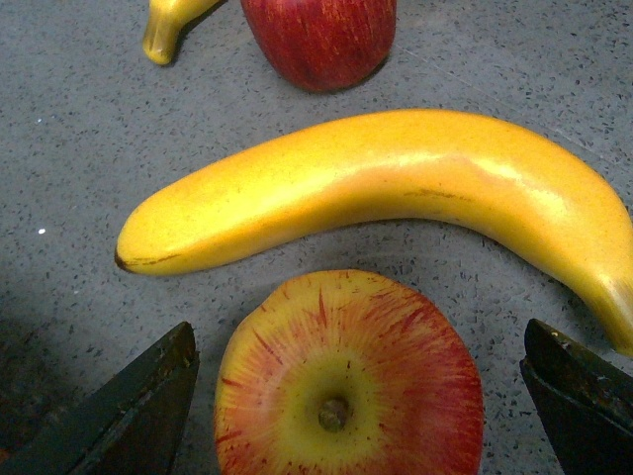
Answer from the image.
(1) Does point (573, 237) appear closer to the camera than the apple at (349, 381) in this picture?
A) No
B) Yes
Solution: A
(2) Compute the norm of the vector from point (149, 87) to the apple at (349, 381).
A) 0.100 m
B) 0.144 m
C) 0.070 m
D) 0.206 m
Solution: D
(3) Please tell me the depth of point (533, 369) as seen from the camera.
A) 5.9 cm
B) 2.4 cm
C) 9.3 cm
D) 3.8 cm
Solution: C
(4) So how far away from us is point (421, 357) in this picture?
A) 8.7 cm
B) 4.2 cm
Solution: A
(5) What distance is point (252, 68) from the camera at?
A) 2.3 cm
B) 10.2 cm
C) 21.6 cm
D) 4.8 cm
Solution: C
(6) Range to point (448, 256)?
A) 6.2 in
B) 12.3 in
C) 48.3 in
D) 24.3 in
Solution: A
